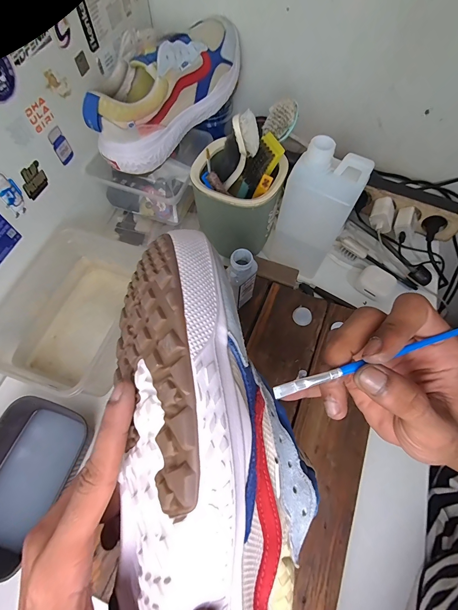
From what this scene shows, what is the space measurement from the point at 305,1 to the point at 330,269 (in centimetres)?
40.2

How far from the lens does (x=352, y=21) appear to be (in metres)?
0.437

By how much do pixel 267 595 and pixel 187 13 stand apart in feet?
2.389

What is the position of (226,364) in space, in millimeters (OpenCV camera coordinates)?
(-1, 27, 133)

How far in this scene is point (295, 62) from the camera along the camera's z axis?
0.501m

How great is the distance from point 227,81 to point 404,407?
51.6 cm

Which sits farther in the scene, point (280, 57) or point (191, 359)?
point (280, 57)

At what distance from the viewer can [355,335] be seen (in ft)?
0.583

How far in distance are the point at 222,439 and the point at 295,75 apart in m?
0.622

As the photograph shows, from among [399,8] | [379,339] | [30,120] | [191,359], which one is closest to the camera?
[191,359]

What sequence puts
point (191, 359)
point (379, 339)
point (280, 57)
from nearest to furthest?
point (191, 359) → point (379, 339) → point (280, 57)

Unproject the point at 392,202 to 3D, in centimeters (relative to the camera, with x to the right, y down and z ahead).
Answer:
(28.4, -17.9, 50.7)

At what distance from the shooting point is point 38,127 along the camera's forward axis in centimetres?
36.3

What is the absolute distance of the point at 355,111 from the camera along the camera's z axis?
0.539 m

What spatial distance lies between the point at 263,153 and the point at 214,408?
0.359 meters

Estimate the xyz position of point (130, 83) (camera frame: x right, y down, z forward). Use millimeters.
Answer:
(-142, -322, 424)

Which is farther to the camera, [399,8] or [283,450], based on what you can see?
[399,8]

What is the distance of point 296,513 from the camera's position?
181 millimetres

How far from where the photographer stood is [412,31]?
1.415ft

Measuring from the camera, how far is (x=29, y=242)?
0.432m

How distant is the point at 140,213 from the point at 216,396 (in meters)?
0.456

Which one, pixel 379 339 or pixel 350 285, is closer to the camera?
pixel 379 339

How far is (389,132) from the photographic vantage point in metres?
0.553
